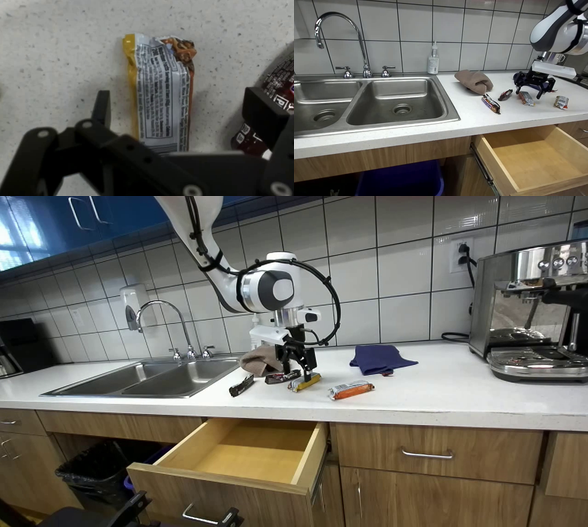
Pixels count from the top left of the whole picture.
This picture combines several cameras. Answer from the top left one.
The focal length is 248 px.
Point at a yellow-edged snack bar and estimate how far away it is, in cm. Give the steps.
Pixel: (164, 94)
Edge pixels: (131, 92), (192, 96)
Apparent size = √((192 - 131)² + (96 - 92)²) = 61 px
Physical size ≈ 4.2 cm
Distance from the camera = focal length × physical size / apparent size = 248 × 4.2 / 61 = 17.1 cm
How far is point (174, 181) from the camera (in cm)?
7.2
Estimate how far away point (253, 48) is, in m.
0.186
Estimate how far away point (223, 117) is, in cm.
20.9
